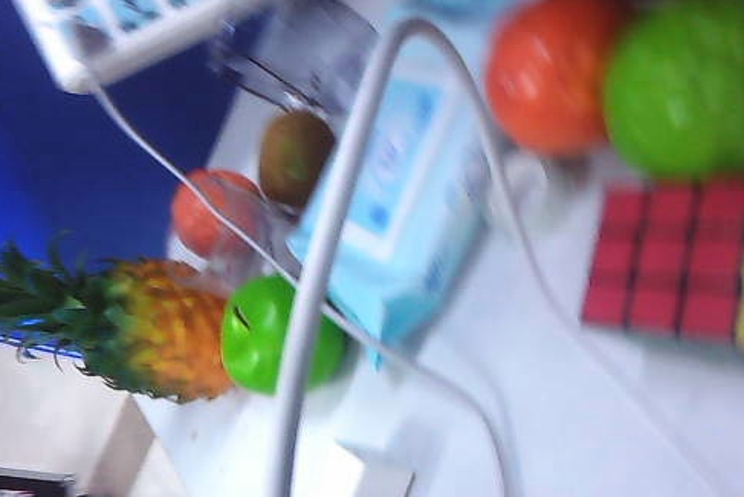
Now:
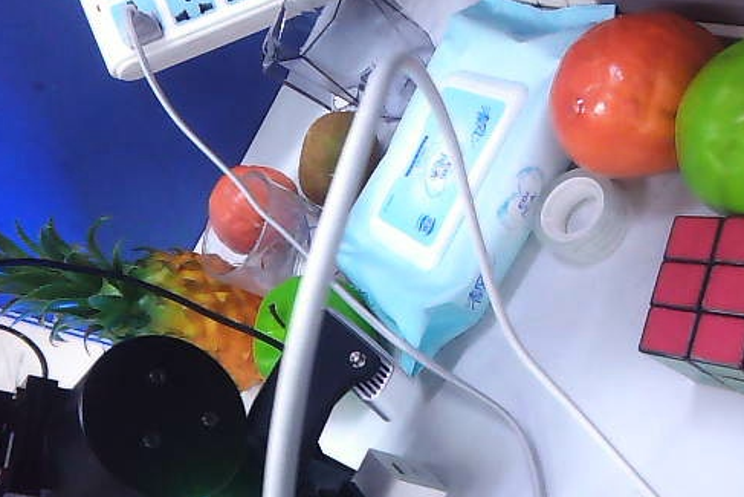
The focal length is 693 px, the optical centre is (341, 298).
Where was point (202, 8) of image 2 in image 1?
[149, 17]
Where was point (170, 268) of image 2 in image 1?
[134, 277]
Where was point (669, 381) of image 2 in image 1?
[615, 349]
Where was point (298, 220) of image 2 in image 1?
[260, 221]
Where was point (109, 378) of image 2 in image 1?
moved
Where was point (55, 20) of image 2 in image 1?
[4, 39]
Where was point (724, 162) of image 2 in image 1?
[648, 131]
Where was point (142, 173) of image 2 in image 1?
[105, 186]
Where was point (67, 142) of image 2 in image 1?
[26, 160]
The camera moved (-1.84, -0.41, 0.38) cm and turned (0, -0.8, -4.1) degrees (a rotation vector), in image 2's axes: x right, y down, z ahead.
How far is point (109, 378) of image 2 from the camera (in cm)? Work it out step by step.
Same point in image 1: it moved, so can't triangulate
Estimated depth ≈ 23.1 cm
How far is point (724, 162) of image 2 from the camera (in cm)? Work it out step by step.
Same point in image 1: (648, 131)
Lens distortion: small
With the camera's turn undone = (648, 131) rotated by (0, 0.8, 4.1) degrees = (671, 153)
Shift in x = 671 − 724 = -53 px
Pixels from centre = 671 − 341 = 330 px
Depth = (focal length × move right − pixels from centre × move ahead) ÷ shift = (693 × (-1.84) − 330 × 0.38) ÷ (-53) = (-1275.12 − 125.4) ÷ (-53) = -1400.52 ÷ (-53) = 26.4 cm
